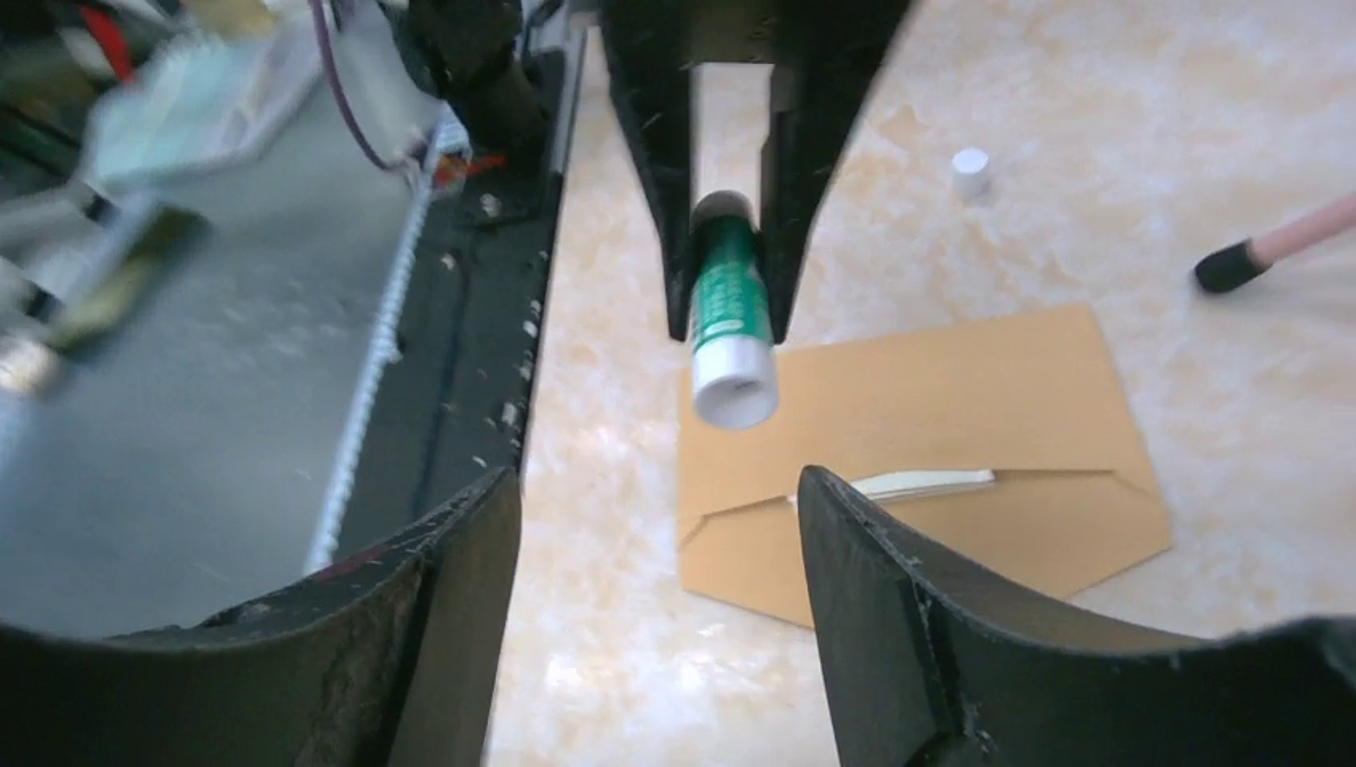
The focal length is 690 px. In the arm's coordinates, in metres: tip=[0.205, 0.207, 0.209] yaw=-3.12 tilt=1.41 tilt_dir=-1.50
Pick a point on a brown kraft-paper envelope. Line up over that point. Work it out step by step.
Brown kraft-paper envelope: at (976, 395)
Going straight down, the gripper lands at: (807, 646)
Error right in the image ≈ 0.097 m
Error up in the image ≈ 0.115 m
Image right, in the arm's axes = (cos(yaw), sin(yaw)) = (cos(-3.12), sin(-3.12)) = (-1.000, -0.022)
Image up, in the arm's axes = (-sin(yaw), cos(yaw)) = (0.022, -1.000)
Move = error right * image right + error up * image up = 0.097 * (-1.000, -0.022) + 0.115 * (0.022, -1.000) = (-0.094, -0.117) m
New position = tip + move = (0.205, 0.207) + (-0.094, -0.117) = (0.111, 0.090) m
Length of the move = sqrt((-0.094)^2 + (-0.117)^2) = 0.150 m
Lined up before the move (within 0.02 m)? 0.150 >= 0.02, so no
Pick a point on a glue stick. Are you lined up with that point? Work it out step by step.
Glue stick: at (731, 326)
Going straight down, the gripper lands at: (807, 646)
Error right in the image ≈ 0.019 m (measured in the arm's xy plane; from this camera angle, the point appears left of the landing spot)
Error up in the image ≈ 0.035 m
Image right, in the arm's axes = (cos(yaw), sin(yaw)) = (cos(-3.12), sin(-3.12)) = (-1.000, -0.022)
Image up, in the arm's axes = (-sin(yaw), cos(yaw)) = (0.022, -1.000)
Move = error right * image right + error up * image up = 0.019 * (-1.000, -0.022) + 0.035 * (0.022, -1.000) = (-0.018, -0.035) m
New position = tip + move = (0.205, 0.207) + (-0.018, -0.035) = (0.187, 0.172) m
Length of the move = sqrt((-0.018)^2 + (-0.035)^2) = 0.039 m
Lined up (within 0.02 m)? 0.039 >= 0.02, so no
